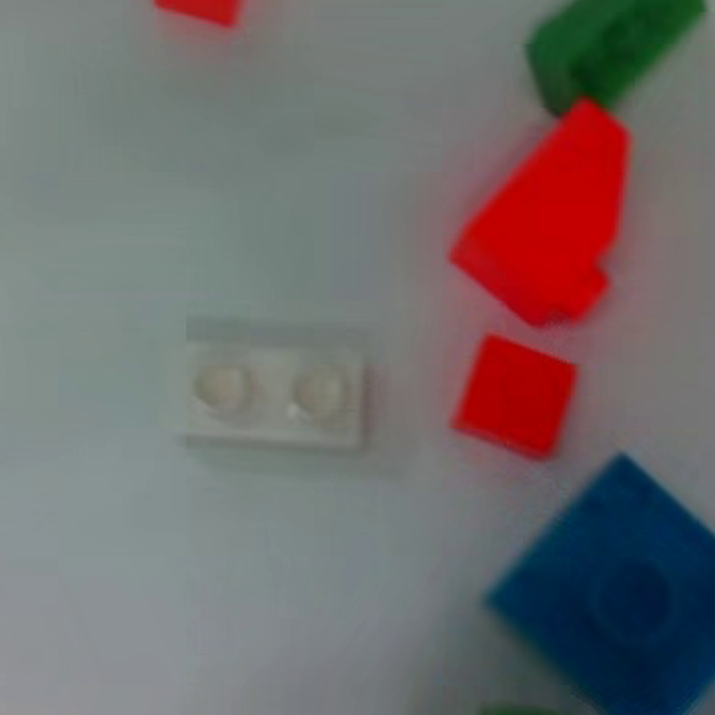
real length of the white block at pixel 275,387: 3.1 centimetres
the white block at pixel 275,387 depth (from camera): 20.1 centimetres
